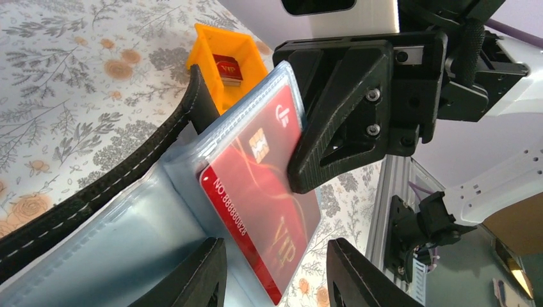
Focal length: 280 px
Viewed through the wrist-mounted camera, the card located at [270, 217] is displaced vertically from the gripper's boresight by 2mm up.
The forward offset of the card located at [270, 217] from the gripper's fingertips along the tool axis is 17mm.
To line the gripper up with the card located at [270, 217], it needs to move 3mm left.
